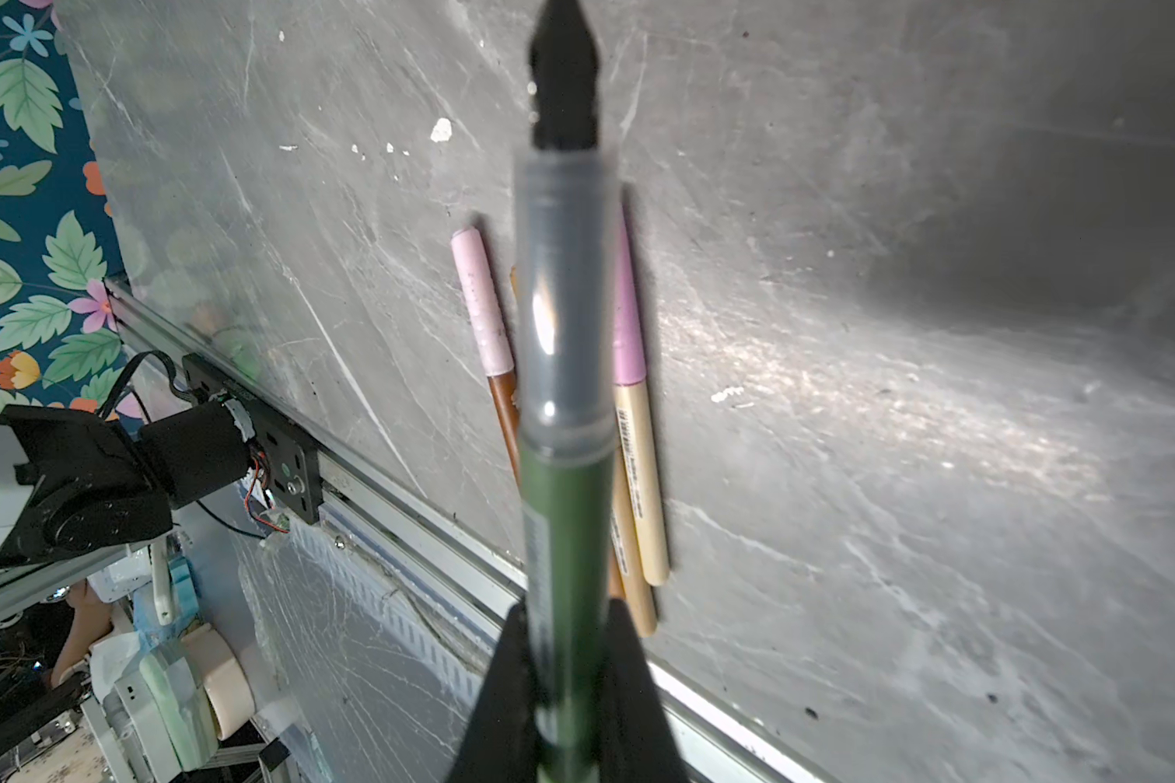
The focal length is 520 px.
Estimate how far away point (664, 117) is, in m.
0.159
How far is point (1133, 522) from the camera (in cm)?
12.0
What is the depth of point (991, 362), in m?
0.128
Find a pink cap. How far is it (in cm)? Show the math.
Pixel: (484, 308)
Endpoints: (463, 230), (500, 374)
Size in the image = √((500 - 463)² + (374 - 230)²) = 149 px
Physical size ≈ 5.8 cm
Distance = focal length × physical size / size in the image = 520 × 5.8 / 149 = 20.2 cm
